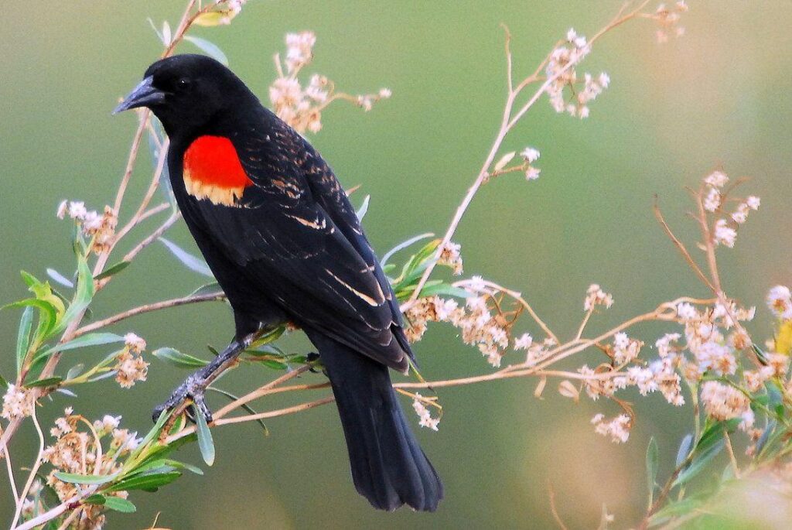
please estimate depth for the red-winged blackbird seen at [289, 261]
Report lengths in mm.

578 millimeters

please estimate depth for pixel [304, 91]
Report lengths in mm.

545 millimeters

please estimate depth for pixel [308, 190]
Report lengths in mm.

597 millimeters

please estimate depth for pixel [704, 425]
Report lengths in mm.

473 millimeters

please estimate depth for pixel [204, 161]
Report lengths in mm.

600 millimeters

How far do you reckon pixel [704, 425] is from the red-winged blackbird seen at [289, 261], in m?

0.184 meters

